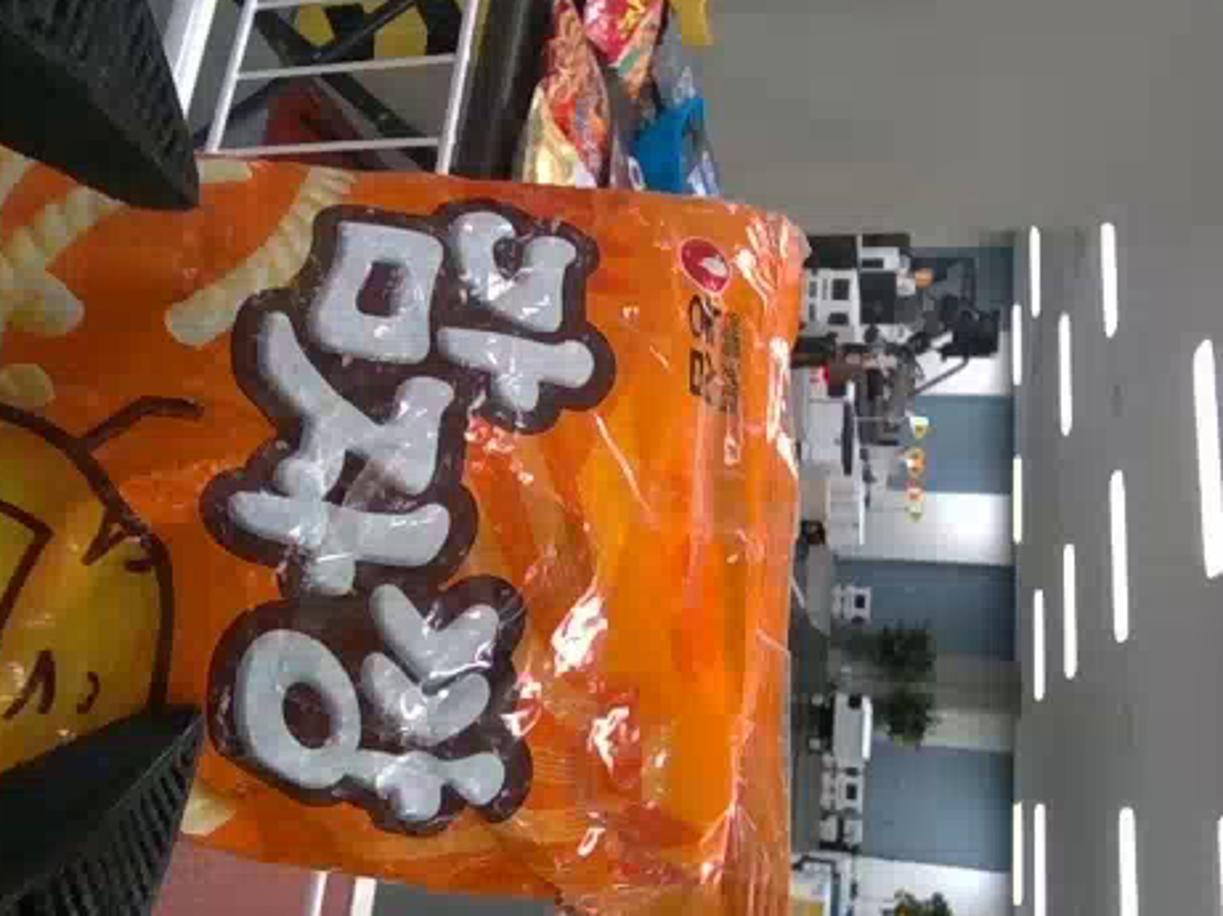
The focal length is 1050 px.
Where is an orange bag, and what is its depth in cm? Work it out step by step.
Pixel: (399, 471)
Edges: (228, 847), (310, 169)
Size in pixels = √((310 − 228)² + (847 − 169)²) = 683 px
Actual size ≈ 12.9 cm
Distance = focal length × actual size / size in pixels = 1050 × 12.9 / 683 = 19.8 cm
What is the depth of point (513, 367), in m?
0.199
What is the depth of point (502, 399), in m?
0.196
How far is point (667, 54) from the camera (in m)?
1.518
